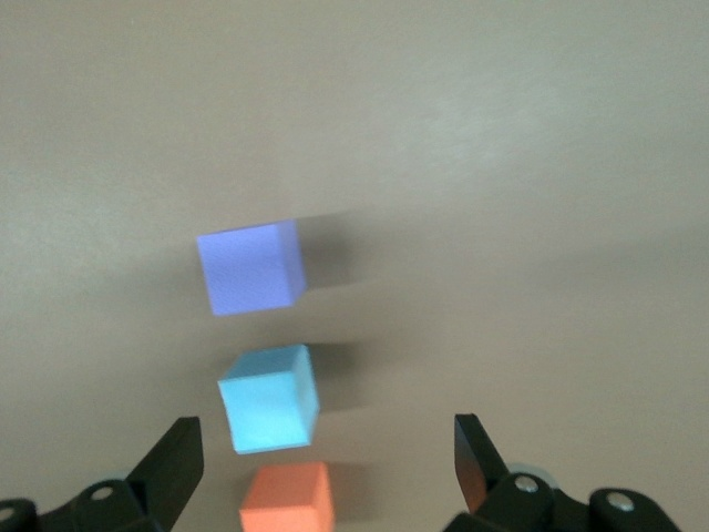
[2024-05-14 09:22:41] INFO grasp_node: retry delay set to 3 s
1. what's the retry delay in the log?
the retry delay is 3 s.
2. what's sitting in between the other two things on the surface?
the light blue block
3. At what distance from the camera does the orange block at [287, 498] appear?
36.8 centimeters.
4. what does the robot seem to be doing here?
getting ready to pick up blocks
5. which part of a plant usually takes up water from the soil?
the roots usually take up water from the soil.
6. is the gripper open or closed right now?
the gripper is open, with a wide gap between its two fingers.
